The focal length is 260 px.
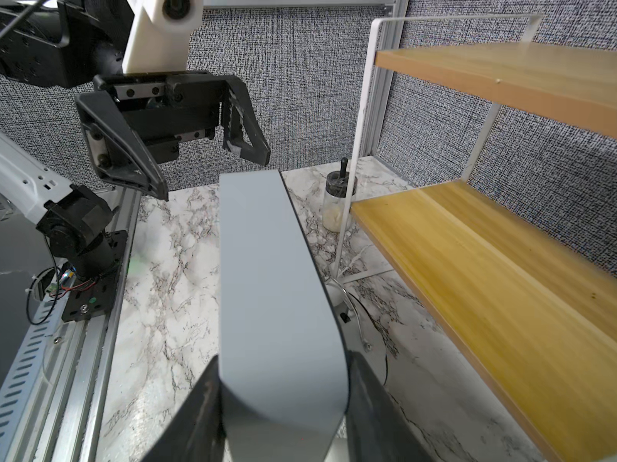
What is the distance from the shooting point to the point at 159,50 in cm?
18.5

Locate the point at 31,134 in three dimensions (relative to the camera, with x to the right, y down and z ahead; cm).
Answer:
(-67.5, -21.9, 56.2)

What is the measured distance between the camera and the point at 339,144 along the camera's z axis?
2.936ft

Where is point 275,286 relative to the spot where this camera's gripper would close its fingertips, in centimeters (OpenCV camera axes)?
(-0.6, -2.7, 1.1)

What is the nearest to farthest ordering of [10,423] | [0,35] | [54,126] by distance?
[0,35] → [10,423] → [54,126]

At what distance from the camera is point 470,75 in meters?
0.177

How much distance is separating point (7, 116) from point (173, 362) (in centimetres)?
67.7

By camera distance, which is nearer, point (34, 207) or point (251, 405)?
point (251, 405)

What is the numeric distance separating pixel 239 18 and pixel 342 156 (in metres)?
0.491

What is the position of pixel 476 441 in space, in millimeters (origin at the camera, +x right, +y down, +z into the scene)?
(191, 226, 323)

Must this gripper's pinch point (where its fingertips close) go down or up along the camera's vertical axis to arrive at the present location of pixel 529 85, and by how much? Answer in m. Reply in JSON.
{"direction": "up", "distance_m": 0.124}

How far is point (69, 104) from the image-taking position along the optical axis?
560 millimetres

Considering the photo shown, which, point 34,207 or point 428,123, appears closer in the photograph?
point 34,207

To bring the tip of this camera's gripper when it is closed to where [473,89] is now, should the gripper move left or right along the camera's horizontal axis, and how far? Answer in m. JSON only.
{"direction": "right", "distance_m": 0.115}

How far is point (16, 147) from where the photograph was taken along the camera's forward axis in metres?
0.337

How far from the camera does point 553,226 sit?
19.46 inches

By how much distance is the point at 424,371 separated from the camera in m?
0.377

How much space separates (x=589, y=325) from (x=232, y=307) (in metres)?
0.318

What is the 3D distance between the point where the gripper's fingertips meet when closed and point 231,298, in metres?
0.033

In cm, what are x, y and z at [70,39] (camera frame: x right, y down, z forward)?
(-21.8, -16.4, 21.3)

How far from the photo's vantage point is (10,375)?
0.328m

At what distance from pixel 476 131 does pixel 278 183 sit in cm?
61.2

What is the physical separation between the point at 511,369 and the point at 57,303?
24.49 inches

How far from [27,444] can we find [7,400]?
2.96 inches

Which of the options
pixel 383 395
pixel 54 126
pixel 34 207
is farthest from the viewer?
pixel 54 126

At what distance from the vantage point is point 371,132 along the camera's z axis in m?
0.882

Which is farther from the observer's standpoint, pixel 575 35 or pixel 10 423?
pixel 575 35
